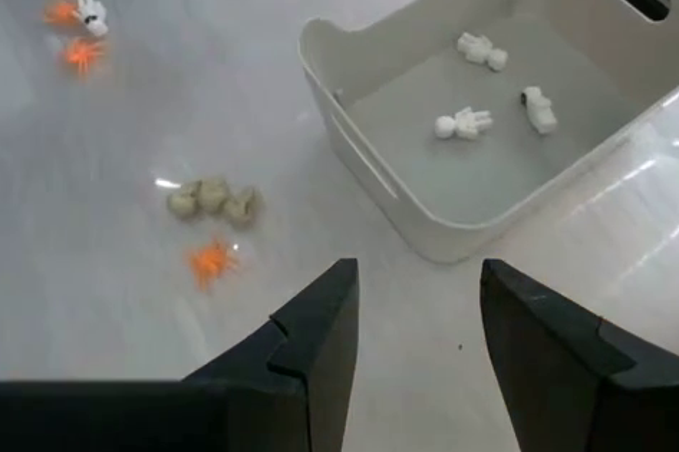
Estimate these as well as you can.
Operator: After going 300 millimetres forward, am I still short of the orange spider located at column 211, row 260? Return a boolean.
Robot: False
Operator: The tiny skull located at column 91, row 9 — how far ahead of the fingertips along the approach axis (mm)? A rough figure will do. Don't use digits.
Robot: Two hundred fifty-five millimetres.
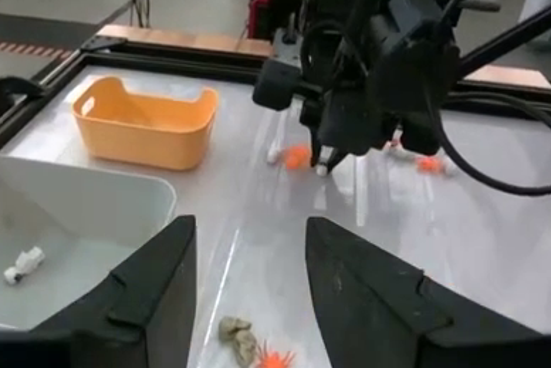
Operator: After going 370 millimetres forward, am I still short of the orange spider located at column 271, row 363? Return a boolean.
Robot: False
